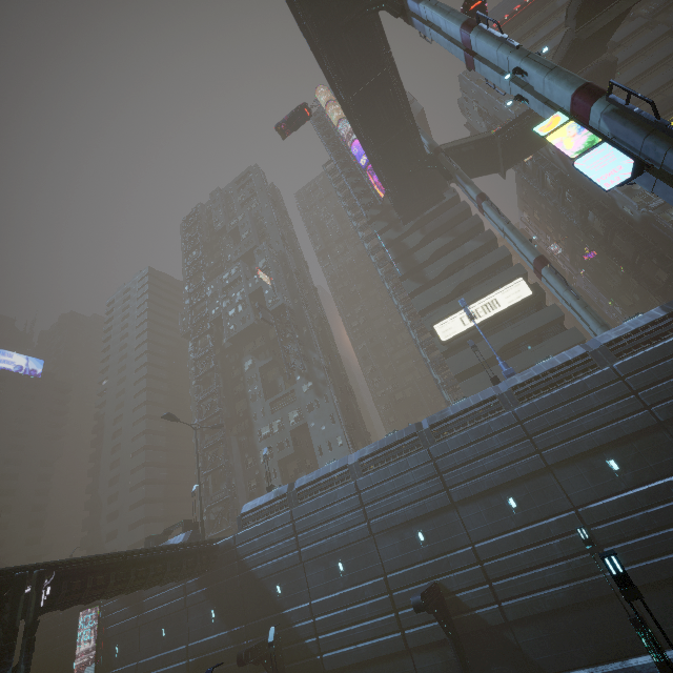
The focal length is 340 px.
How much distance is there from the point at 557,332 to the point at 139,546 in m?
65.3

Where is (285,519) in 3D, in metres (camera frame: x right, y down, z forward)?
(-3.99, 14.34, 26.30)

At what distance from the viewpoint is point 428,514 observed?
21.8 metres

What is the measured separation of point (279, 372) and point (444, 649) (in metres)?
39.4

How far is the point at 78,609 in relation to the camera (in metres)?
33.6

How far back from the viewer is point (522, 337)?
3400cm

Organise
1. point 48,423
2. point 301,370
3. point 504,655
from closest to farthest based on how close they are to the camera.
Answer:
1. point 504,655
2. point 301,370
3. point 48,423

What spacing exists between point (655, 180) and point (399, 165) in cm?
3012

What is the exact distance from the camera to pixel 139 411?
212 ft

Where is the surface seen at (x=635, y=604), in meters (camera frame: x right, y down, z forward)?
(14.45, 12.92, 16.25)

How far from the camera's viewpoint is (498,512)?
20016mm

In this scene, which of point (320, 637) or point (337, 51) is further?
point (337, 51)

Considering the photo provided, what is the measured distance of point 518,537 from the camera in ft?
62.2

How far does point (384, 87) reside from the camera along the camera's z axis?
103 ft

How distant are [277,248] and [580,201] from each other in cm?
4585

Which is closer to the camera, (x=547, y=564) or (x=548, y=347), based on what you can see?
(x=547, y=564)

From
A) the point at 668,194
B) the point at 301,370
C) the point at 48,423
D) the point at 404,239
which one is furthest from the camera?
the point at 48,423

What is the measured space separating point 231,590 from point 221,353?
122 feet

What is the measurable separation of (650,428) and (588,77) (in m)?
35.0

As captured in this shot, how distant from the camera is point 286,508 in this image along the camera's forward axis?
88.9 feet

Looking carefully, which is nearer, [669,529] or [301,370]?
[669,529]

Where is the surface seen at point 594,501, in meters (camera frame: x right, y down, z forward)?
(14.05, 8.96, 18.31)

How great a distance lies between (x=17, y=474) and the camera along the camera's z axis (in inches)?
2672
